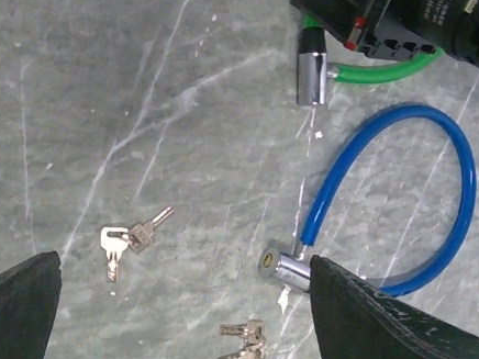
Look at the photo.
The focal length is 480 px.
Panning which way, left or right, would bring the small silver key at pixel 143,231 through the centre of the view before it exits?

left

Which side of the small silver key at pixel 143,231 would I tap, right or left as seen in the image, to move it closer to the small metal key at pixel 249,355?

left

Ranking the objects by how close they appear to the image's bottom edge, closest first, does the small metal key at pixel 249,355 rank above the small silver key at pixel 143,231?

yes

